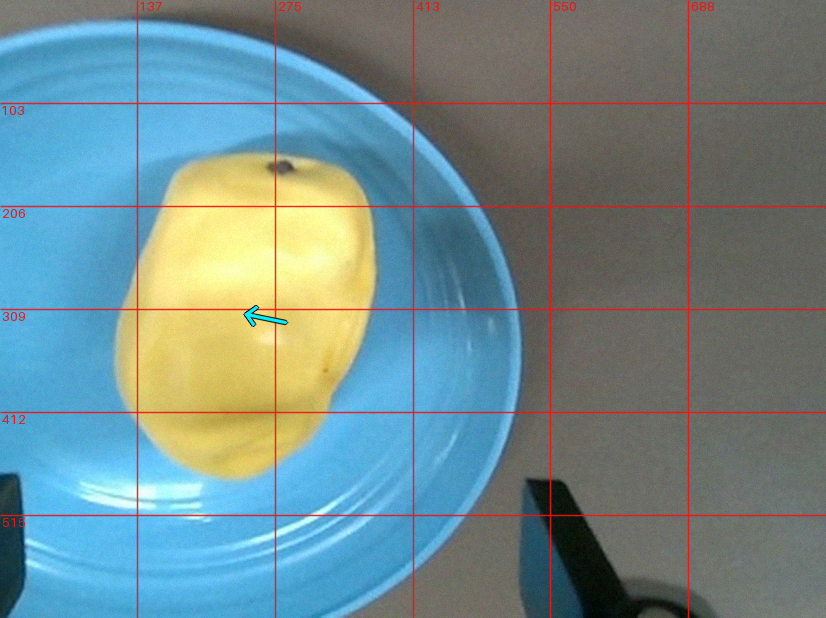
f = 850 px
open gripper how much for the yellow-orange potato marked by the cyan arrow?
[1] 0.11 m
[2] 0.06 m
2
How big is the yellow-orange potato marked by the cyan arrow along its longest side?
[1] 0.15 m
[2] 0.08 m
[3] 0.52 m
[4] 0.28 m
2
